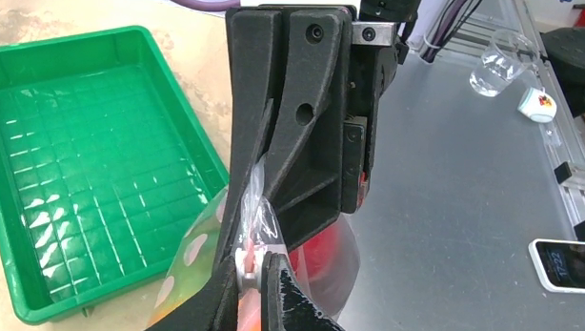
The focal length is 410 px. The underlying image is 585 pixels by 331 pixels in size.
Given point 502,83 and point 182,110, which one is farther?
point 502,83

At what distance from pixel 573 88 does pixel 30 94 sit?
1.29 m

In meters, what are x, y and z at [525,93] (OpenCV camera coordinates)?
(0.442, -0.137, 0.798)

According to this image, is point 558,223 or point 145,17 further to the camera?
point 145,17

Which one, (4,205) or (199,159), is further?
(199,159)

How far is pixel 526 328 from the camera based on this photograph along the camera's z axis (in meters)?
0.52

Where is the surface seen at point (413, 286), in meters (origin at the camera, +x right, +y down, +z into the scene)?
(0.155, 0.155, 0.518)

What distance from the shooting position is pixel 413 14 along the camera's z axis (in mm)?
250

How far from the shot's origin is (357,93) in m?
0.21

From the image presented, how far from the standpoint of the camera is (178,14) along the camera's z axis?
2.410ft

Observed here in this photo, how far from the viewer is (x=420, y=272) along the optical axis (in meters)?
0.53

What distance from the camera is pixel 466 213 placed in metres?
0.61

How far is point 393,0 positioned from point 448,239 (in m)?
0.42

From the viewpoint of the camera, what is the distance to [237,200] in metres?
0.17

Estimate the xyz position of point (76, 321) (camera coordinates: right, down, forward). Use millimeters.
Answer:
(-225, 163, 407)

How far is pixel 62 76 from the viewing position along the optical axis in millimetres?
586

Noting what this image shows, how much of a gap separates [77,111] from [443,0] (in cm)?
64.2

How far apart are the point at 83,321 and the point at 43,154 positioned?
8.99 inches

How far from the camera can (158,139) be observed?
0.57 meters

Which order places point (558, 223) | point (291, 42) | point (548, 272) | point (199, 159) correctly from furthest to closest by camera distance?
point (558, 223) → point (548, 272) → point (199, 159) → point (291, 42)

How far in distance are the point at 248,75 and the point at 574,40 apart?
130.3cm

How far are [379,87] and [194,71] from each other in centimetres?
50.8

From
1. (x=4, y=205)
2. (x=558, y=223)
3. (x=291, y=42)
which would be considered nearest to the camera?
(x=291, y=42)
